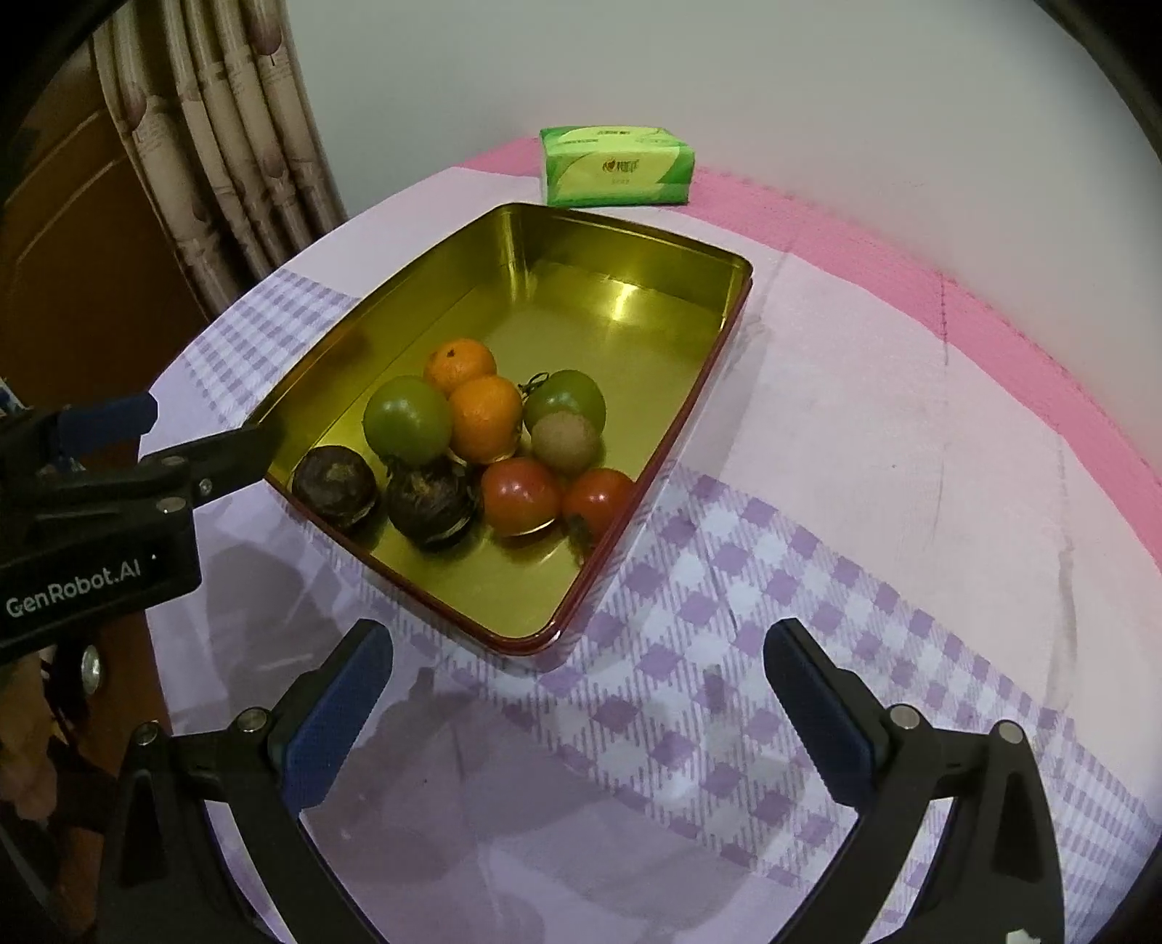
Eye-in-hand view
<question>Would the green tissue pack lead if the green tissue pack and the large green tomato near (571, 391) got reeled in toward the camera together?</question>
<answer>No</answer>
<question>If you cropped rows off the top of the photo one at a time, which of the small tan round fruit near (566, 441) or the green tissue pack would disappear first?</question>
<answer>The green tissue pack</answer>
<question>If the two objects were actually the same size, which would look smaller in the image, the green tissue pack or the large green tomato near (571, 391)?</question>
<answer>The green tissue pack</answer>
